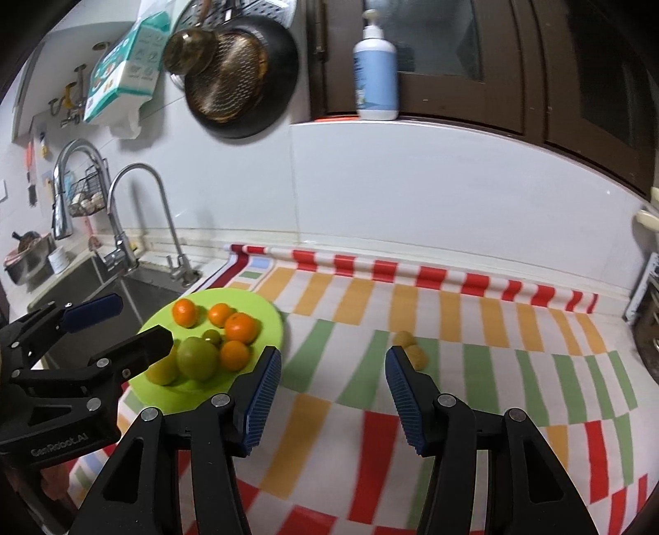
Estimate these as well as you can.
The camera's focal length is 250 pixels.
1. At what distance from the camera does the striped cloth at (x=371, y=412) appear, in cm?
Its depth is about 22.2 centimetres.
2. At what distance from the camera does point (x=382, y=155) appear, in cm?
Its depth is about 31.8 centimetres.
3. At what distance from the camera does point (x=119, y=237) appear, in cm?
Its depth is about 47.7 centimetres.
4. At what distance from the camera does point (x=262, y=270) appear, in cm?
Its depth is about 45.1 centimetres.
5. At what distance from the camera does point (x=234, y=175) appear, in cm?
Its depth is about 40.2 centimetres.
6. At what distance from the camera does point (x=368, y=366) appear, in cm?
Its depth is about 27.0 centimetres.
